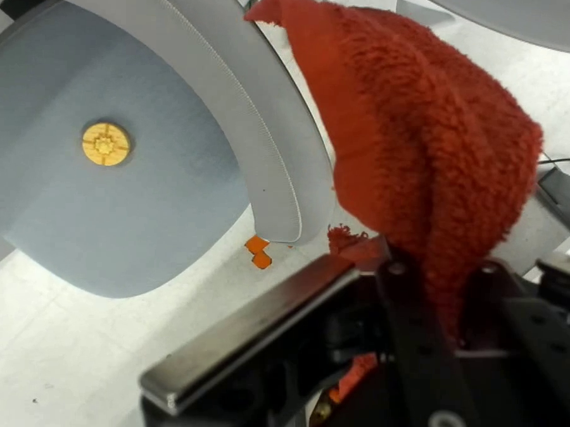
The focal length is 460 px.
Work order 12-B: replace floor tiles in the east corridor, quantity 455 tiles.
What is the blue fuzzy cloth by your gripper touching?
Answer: The fuzzy cloth is red, not blue.
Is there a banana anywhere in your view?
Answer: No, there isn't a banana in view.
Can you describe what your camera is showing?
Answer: A fuzzy red cloth is at the gripper, with a grey chair-like surface holding a round yellow object to the left and a pale floor below.
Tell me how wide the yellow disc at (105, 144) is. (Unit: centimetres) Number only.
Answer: 7.6
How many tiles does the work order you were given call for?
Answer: 455 tiles
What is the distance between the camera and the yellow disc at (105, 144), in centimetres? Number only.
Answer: 75.6
